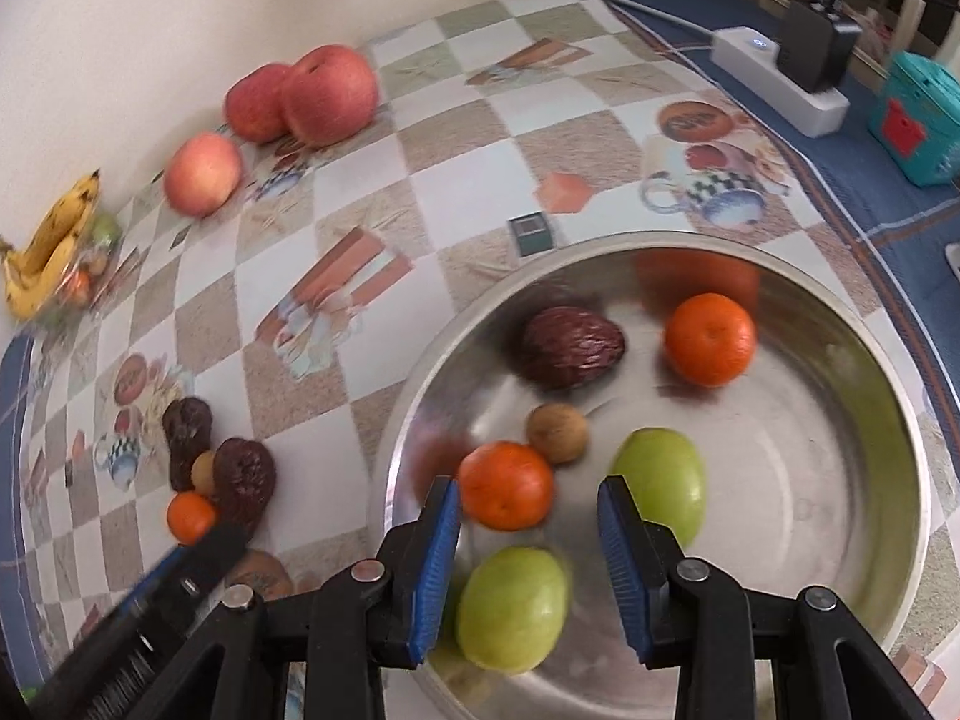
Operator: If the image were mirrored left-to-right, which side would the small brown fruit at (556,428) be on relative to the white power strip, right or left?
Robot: Right
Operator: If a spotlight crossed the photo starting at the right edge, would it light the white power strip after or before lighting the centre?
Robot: Before
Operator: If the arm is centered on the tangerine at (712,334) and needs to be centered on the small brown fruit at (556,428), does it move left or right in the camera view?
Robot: Left
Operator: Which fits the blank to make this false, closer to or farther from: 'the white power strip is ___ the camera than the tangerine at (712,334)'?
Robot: Closer to
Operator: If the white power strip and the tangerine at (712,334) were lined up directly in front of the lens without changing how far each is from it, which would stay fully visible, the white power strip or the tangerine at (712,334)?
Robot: The tangerine
